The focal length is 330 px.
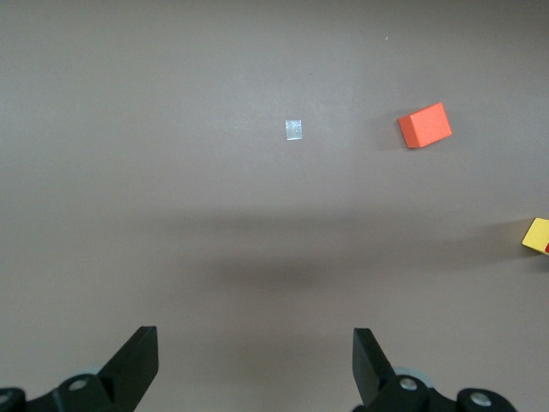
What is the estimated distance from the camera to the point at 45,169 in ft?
1.678

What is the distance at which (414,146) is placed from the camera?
1.599ft

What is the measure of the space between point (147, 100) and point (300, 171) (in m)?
0.254

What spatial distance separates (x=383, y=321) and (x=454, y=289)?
13.0 cm

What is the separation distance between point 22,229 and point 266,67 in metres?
0.462

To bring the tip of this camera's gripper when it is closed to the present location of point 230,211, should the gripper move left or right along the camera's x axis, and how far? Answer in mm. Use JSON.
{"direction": "left", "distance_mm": 64}

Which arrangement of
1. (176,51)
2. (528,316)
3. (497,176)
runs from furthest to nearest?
(528,316), (497,176), (176,51)

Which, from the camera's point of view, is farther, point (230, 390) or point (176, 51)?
point (230, 390)

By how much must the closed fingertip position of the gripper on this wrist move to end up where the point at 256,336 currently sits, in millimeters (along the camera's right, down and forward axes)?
(-26, 153, 401)

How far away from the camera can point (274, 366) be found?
57.6 cm

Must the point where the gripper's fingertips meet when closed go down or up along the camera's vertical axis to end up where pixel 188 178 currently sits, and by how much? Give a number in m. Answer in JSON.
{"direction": "up", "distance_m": 0.110}

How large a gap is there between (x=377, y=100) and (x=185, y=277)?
411 mm

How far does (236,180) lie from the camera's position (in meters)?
0.518

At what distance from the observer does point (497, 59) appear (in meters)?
0.491

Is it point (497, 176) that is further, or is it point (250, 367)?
point (250, 367)

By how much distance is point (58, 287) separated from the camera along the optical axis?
1.790 ft

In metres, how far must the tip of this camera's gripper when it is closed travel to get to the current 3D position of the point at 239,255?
0.379

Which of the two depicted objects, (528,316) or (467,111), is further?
(528,316)

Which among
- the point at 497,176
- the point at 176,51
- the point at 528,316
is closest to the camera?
the point at 176,51

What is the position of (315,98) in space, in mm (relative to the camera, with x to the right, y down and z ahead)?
(57, -167, 498)

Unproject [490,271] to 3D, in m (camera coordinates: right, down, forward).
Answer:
(0.355, 0.103, 0.550)

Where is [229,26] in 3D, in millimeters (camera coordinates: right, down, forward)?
(-69, -266, 478)

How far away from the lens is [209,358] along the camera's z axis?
57.2cm

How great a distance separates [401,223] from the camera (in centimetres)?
53.4

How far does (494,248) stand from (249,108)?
457mm

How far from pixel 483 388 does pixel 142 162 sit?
2.287 feet

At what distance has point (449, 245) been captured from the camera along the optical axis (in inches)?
21.29
